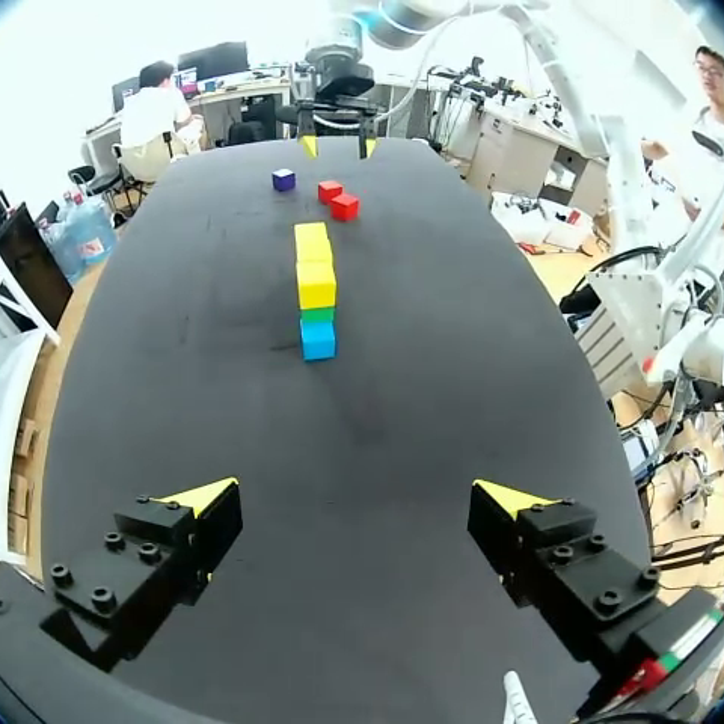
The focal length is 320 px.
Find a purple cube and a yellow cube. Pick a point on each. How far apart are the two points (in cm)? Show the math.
Purple cube: at (284, 180), depth ≈ 47.9 cm
Yellow cube: at (314, 275), depth ≈ 25.6 cm
Offset across the image ≈ 26.9 cm
Depth offset = 47.9 - 25.6 = 22.3 cm
Straight-line distance = √(offset across the image² + depth offset²) = √(26.9² + 22.3²) = 34.9 cm
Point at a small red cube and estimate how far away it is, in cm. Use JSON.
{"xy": [344, 207], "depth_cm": 43.0}
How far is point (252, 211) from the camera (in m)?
0.457
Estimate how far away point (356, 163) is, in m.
0.576
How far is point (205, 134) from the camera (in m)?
1.774
